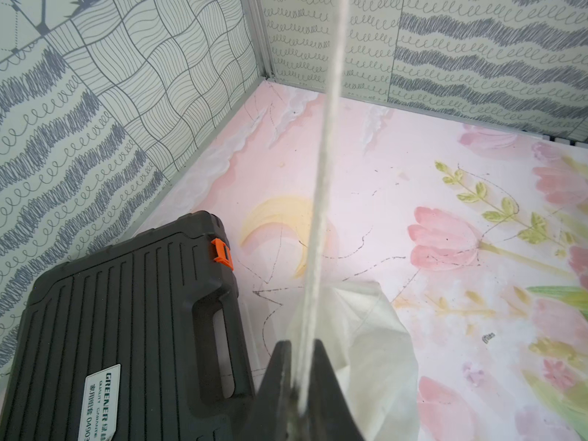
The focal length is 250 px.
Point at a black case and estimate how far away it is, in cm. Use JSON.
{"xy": [125, 307], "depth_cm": 31.4}
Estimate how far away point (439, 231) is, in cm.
38.5
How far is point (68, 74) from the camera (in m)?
0.341
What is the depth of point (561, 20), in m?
0.372
